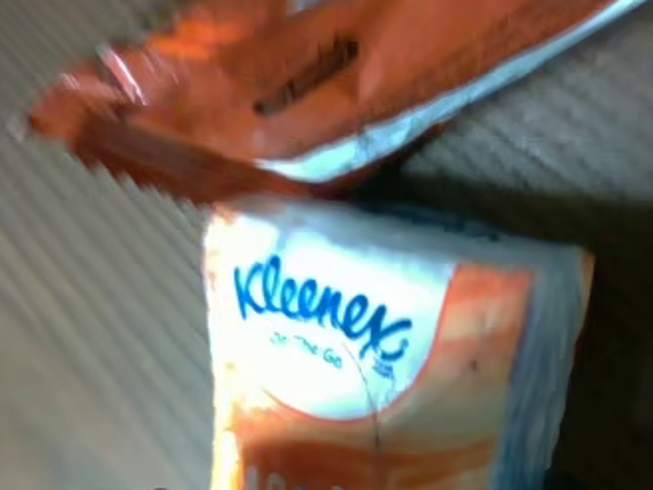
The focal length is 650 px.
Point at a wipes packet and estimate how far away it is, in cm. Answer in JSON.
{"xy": [395, 324], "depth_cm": 8.0}
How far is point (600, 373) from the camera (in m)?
0.096
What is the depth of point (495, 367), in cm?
7.6
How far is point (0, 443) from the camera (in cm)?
20.4
